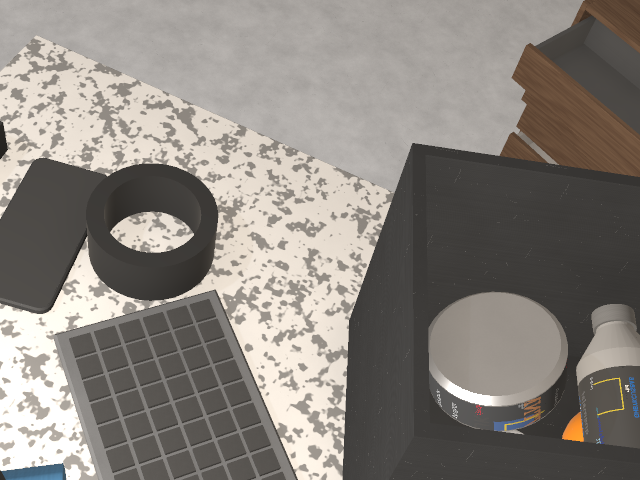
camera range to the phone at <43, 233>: 76 cm.
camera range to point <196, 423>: 67 cm.
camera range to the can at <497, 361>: 55 cm.
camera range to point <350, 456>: 66 cm.
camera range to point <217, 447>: 67 cm.
